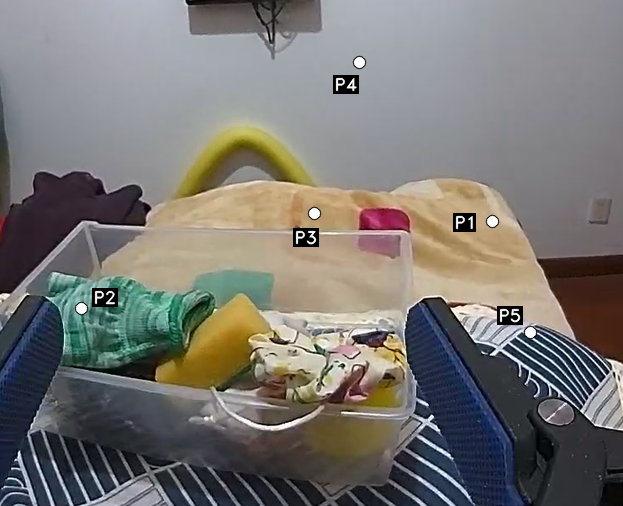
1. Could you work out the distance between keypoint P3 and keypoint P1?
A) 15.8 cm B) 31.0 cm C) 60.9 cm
B) 31.0 cm
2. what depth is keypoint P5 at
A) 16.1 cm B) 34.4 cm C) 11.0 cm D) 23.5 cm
B) 34.4 cm
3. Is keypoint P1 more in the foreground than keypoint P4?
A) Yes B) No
A) Yes
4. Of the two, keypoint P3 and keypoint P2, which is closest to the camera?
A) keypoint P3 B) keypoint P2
B) keypoint P2
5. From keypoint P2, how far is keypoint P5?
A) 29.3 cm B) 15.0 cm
A) 29.3 cm
